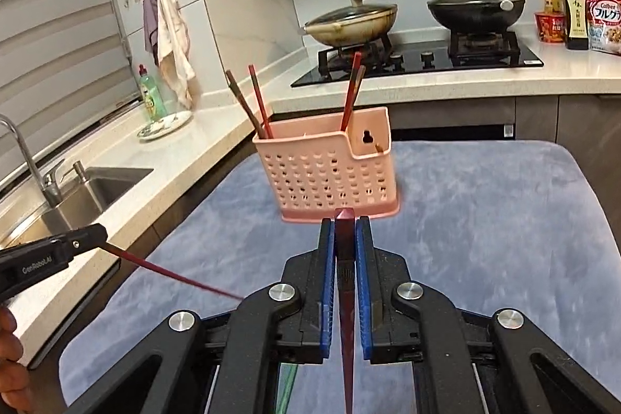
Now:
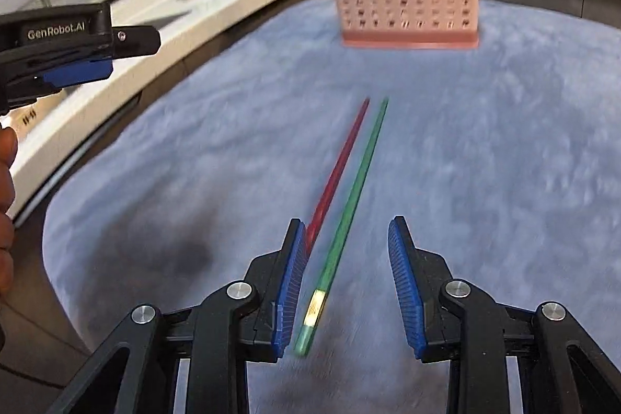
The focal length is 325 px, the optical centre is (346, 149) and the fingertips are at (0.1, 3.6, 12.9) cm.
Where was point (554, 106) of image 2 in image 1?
[459, 271]
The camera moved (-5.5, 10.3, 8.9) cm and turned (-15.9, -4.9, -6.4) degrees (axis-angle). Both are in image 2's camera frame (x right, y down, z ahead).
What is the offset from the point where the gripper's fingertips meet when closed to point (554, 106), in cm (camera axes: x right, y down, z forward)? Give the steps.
In image 1: (459, 271)
Lens distortion: too large to triangulate
Depth ≈ 26.9 cm
Right of the camera ≈ 20.4 cm
Down from the camera ≈ -4.2 cm
From the fingertips = (right, down, depth) − fingertips = (20.4, -4.2, 26.9) − (0.1, 3.6, 12.9) = (20.3, -7.8, 14.0) cm
Would closing now pinch that exact spot? no
